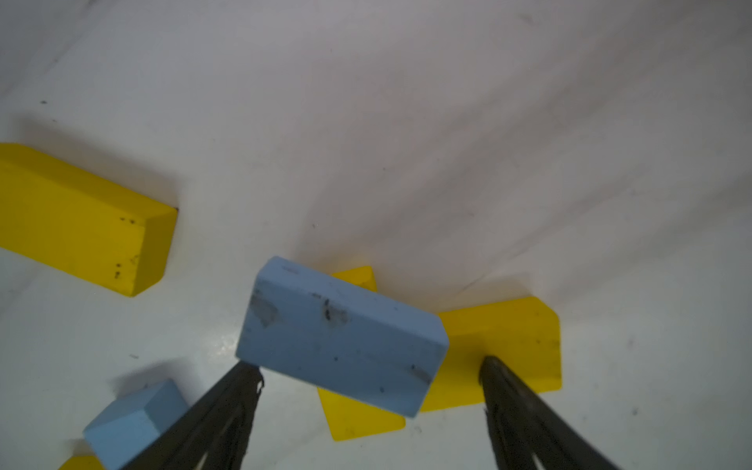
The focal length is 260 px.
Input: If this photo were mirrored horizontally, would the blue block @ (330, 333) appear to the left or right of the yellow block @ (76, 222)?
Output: left
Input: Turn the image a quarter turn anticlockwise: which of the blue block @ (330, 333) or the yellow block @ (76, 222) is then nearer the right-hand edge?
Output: the blue block
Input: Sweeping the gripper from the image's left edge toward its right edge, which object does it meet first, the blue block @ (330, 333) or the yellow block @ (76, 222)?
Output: the yellow block
